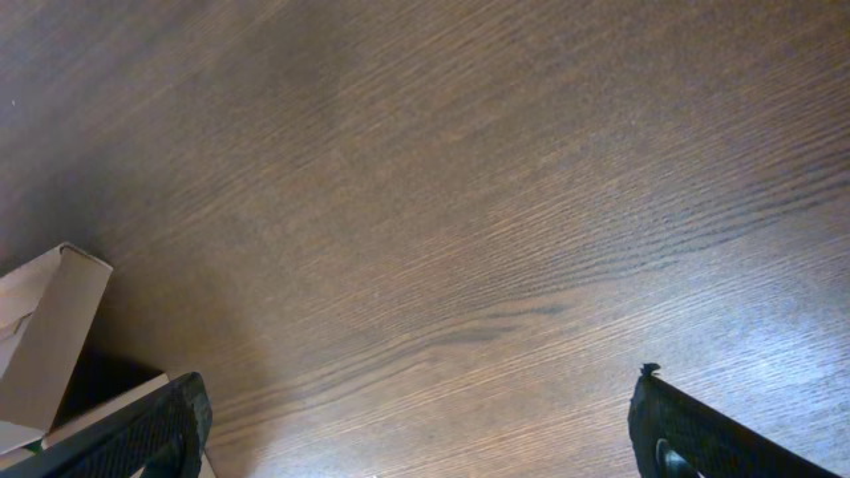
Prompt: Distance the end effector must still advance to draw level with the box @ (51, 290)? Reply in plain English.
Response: In the pointing direction, the distance still to close between the jaws and the box @ (51, 290) is 19.1 cm.

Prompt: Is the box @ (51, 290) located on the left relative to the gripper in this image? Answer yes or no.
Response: Yes

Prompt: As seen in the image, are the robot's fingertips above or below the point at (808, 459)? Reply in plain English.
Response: In the image, the robot's fingertips are above the point at (808, 459).

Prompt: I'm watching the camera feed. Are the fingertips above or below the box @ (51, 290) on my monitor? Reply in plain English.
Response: In the photo, the fingertips are below the box @ (51, 290).

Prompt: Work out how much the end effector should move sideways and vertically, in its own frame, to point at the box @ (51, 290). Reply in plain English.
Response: The in-plane displacement from the gripper axis to the box @ (51, 290) amounts to 26.9 cm left and 9.2 cm down.

